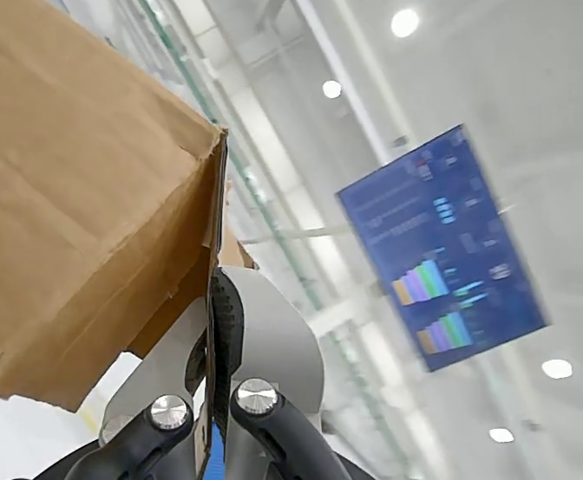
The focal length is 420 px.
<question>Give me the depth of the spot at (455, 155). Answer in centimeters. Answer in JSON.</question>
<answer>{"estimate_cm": 318.7}</answer>
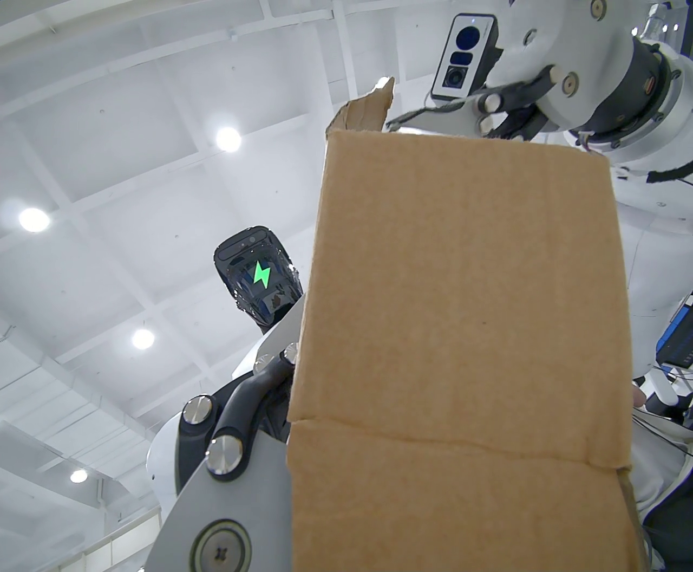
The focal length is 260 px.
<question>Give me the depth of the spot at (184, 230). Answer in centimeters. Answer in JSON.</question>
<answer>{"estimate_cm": 289.7}</answer>
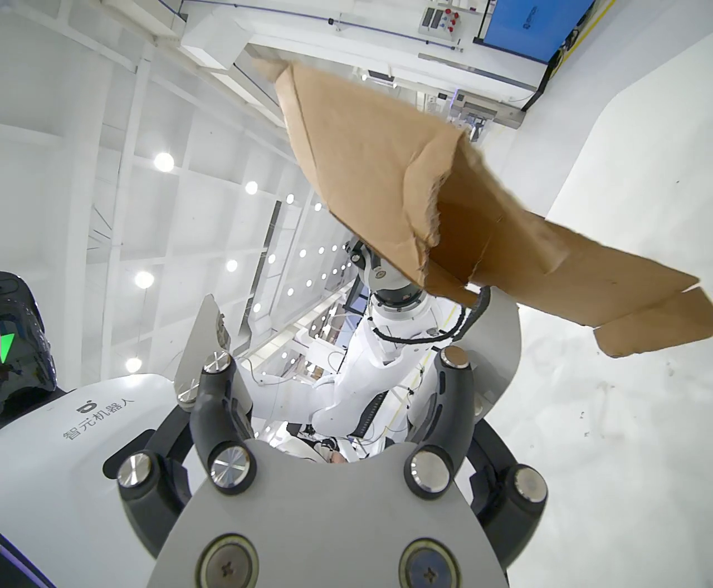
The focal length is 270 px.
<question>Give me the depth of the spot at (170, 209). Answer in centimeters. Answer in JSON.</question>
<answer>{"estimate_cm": 301.9}</answer>
